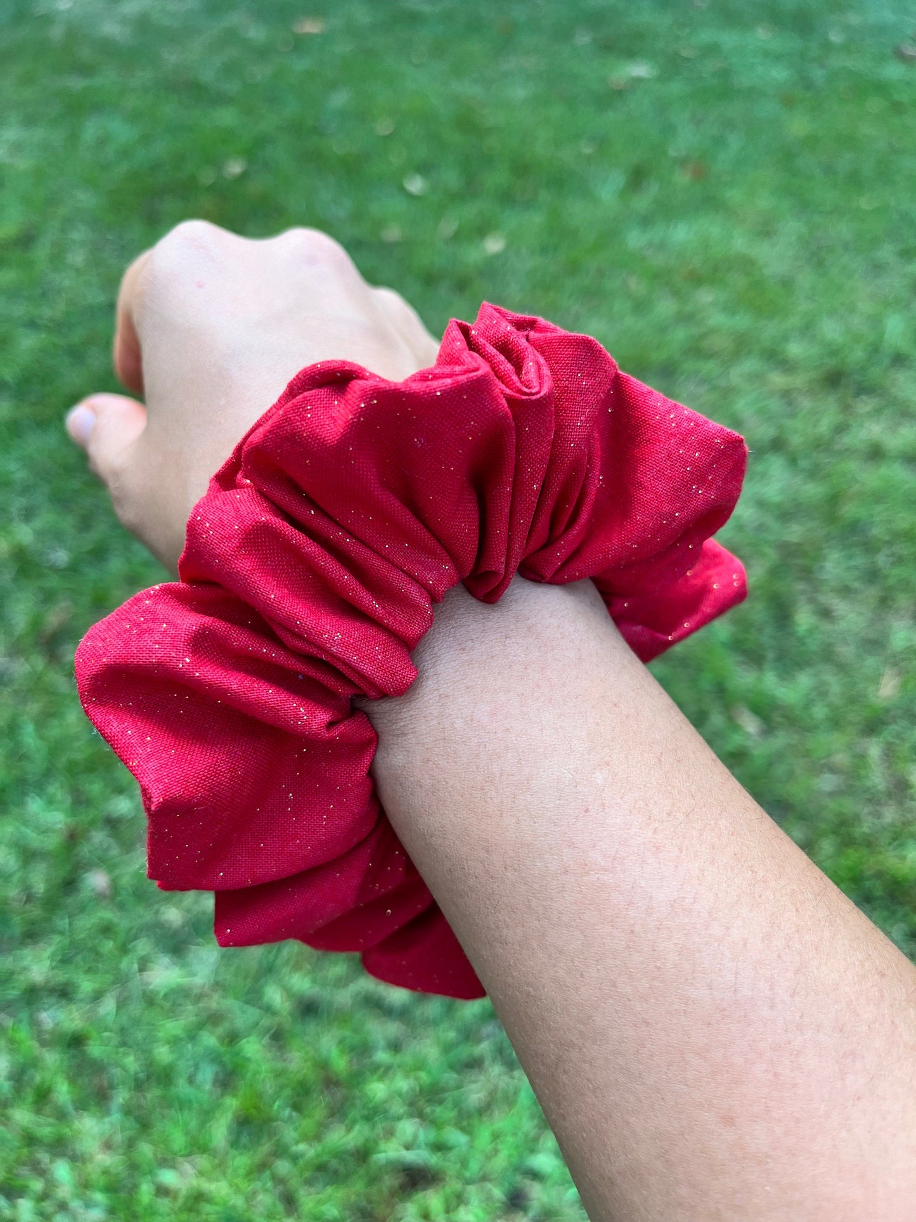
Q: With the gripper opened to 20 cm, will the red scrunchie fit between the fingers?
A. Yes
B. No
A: A.
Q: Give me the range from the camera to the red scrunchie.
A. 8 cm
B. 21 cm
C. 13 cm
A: B.
